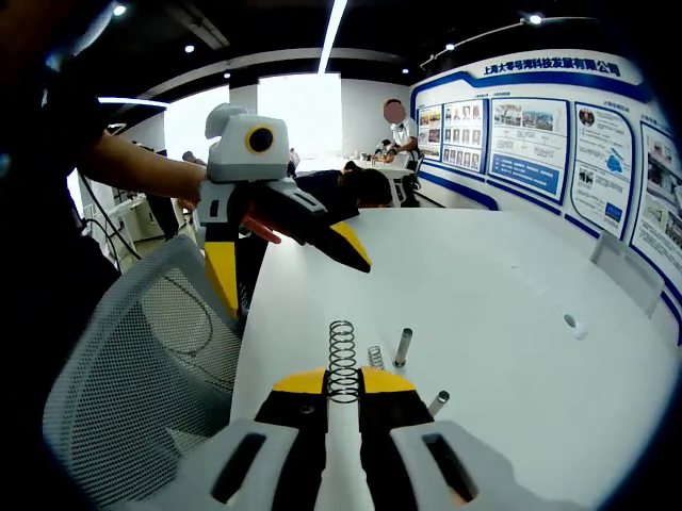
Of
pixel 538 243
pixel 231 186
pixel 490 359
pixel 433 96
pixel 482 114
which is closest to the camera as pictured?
pixel 231 186

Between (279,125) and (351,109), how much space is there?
15.447ft

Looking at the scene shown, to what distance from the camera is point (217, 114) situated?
0.482ft

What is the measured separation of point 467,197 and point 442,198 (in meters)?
0.663

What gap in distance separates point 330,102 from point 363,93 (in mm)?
729

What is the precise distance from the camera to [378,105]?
12.527 ft

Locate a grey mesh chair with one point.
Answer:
(137, 361)

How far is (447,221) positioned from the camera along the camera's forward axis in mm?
715

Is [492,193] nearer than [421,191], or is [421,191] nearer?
[492,193]

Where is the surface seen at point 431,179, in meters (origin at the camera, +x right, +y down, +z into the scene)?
(1.578, -1.540, 3.719)

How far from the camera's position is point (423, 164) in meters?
3.864

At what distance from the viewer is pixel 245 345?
0.276 metres

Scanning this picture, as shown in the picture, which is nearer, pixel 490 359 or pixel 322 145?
pixel 490 359

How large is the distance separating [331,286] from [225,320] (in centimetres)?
19.3

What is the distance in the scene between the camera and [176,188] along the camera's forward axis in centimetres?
20.2

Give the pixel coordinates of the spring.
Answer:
[341,361]

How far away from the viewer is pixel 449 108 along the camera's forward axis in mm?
2693

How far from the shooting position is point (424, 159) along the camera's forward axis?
379.5cm

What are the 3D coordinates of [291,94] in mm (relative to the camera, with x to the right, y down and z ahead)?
(-1063, -3358, 3449)
